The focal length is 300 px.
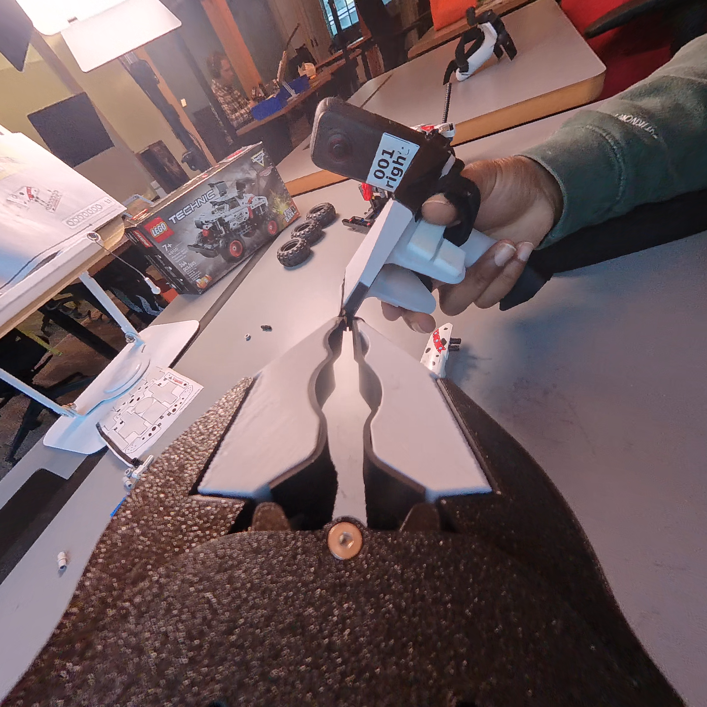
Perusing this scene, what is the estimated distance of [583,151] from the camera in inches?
8.10

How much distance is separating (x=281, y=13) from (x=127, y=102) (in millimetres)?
2189

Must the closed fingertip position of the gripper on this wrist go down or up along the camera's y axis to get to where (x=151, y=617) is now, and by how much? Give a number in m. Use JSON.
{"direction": "down", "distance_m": 0.053}

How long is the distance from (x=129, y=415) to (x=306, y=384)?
0.378m

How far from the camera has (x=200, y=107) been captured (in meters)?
3.238

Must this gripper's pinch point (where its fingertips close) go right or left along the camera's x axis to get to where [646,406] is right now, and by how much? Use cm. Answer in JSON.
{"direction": "right", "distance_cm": 17.6}

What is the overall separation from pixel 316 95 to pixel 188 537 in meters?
4.363

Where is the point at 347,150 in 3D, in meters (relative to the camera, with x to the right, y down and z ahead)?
(-0.005, -0.156, 0.228)

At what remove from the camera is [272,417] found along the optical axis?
0.270 feet

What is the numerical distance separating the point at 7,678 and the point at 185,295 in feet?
1.687

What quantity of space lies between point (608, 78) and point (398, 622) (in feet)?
3.590

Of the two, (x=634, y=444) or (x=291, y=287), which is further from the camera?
(x=291, y=287)

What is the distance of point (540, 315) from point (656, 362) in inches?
3.08

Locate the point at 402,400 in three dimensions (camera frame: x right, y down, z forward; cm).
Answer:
(1.5, 1.4, 8.8)

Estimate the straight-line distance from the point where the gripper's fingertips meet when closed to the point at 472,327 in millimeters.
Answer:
157

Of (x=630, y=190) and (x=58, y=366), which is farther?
(x=58, y=366)

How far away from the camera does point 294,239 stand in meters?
0.494

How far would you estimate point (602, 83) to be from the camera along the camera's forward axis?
45.8cm

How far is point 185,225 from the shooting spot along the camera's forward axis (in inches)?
19.72

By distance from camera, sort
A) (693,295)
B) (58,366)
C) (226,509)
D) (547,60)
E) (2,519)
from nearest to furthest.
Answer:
(226,509) → (693,295) → (2,519) → (547,60) → (58,366)

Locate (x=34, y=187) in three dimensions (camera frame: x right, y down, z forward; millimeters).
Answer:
(-383, -199, 356)

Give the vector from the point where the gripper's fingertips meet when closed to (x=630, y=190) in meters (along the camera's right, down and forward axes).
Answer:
(0.202, -0.104, 0.063)

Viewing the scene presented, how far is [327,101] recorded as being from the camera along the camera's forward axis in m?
0.211

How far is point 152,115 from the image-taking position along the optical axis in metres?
3.419

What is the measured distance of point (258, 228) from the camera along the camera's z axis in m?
0.577

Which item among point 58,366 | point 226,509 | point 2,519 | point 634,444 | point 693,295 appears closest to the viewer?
point 226,509

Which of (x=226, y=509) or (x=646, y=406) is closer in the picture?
(x=226, y=509)
